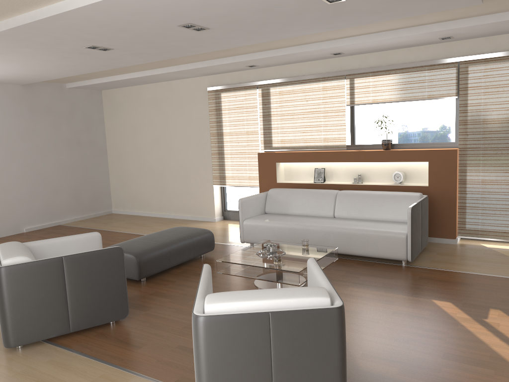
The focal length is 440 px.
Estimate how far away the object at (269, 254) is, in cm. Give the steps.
Edges: (256, 253), (285, 253)
Physical size ≈ 29.8 cm
Apparent size = 285 - 256 = 29 px
Depth = focal length × physical size / apparent size = 440 × 29.8 / 29 = 452.1 cm
